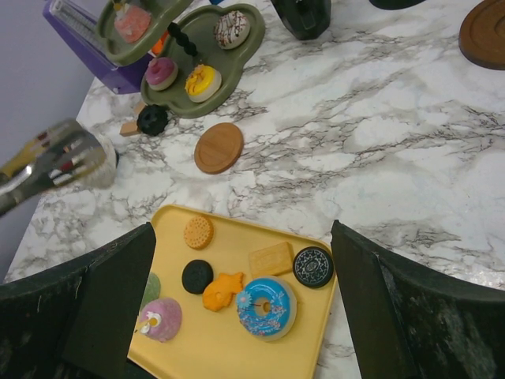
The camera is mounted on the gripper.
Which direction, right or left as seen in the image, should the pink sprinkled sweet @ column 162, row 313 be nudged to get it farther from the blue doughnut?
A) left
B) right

A

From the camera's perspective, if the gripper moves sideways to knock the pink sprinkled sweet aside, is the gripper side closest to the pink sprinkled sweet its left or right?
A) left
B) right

A

